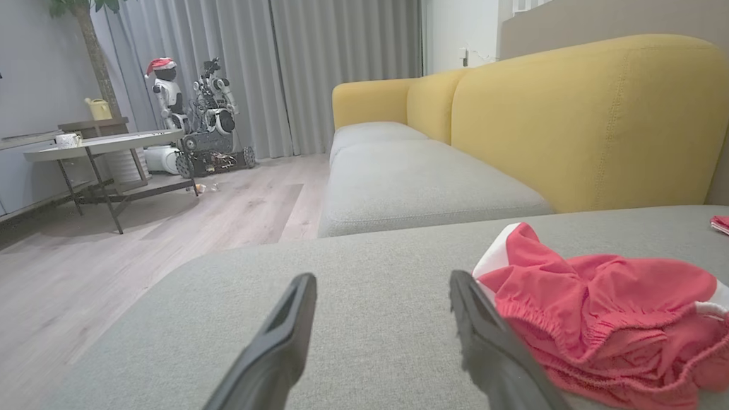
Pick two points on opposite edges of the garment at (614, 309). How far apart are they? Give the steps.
Real size ~ 11.6 cm
Endpoints: (590, 398), (629, 258)
Size in pixels = sqrt((629 - 590)**2 + (398 - 258)**2) = 145 px
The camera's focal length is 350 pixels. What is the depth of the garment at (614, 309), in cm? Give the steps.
Distance from the camera = focal length * real size / size in pixels = 350 * 11.6 / 145 = 28.0 cm
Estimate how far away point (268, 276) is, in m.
0.470
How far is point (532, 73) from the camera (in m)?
0.973
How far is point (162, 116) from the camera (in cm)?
330.6
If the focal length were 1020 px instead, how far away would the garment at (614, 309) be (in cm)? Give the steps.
Distance from the camera = focal length * real size / size in pixels = 1020 * 11.6 / 145 = 81.6 cm
